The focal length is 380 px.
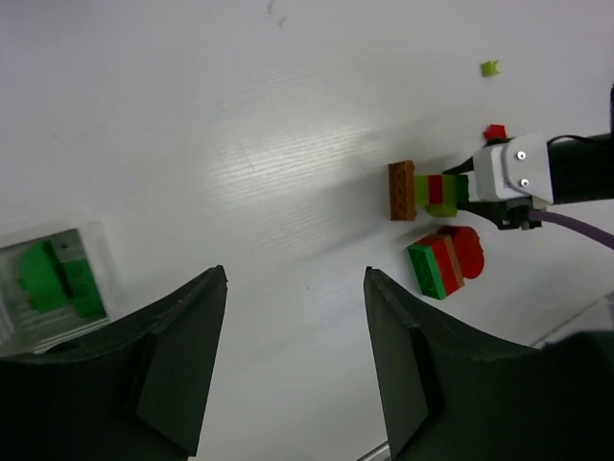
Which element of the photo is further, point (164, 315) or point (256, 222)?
point (256, 222)

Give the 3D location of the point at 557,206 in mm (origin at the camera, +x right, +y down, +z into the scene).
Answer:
(352, -34, 530)

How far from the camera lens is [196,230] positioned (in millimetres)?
337

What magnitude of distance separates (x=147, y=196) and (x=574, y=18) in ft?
2.011

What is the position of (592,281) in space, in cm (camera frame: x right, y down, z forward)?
(43.2, 7.8, 57.0)

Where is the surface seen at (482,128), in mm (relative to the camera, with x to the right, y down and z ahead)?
(214, -128, 467)

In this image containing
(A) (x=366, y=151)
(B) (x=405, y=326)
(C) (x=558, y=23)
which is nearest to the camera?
(B) (x=405, y=326)

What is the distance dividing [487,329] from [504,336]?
0.033 metres

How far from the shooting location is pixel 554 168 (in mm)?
311

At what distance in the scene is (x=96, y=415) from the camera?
0.202ft

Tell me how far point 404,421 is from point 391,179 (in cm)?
34.4

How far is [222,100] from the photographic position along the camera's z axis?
341 millimetres

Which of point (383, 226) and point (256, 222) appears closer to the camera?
point (256, 222)

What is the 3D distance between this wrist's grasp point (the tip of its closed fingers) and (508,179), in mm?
200

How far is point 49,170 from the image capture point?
0.954 feet

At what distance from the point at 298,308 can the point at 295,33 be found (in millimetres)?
272

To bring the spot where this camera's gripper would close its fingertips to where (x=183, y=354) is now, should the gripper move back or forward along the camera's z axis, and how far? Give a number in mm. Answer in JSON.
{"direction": "back", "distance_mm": 46}

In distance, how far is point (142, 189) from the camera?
318mm

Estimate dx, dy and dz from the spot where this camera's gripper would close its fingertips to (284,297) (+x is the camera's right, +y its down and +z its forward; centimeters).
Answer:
(-1.9, 4.7, 22.5)

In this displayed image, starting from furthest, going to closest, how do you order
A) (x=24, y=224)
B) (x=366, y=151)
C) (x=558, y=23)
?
(x=558, y=23) → (x=366, y=151) → (x=24, y=224)

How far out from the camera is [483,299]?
48.1 centimetres

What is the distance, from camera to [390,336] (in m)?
0.106

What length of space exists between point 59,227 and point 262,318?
7.44 inches

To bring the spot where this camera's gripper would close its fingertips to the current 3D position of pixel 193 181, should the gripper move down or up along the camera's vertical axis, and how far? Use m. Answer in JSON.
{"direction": "up", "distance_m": 0.063}

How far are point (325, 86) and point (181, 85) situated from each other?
0.140m

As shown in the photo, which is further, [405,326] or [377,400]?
[377,400]

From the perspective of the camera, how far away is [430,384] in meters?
0.072
